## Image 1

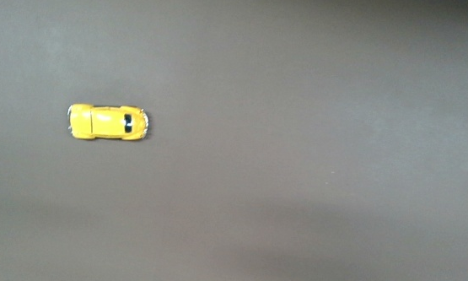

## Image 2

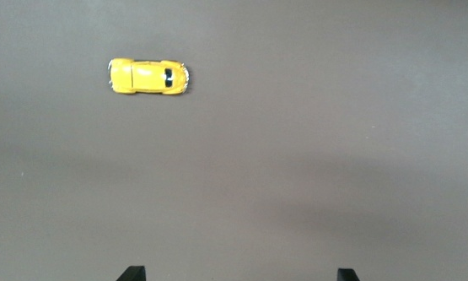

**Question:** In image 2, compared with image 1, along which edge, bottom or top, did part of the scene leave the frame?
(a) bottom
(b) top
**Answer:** (b) top

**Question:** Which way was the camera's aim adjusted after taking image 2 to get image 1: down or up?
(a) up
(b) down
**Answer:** (a) up

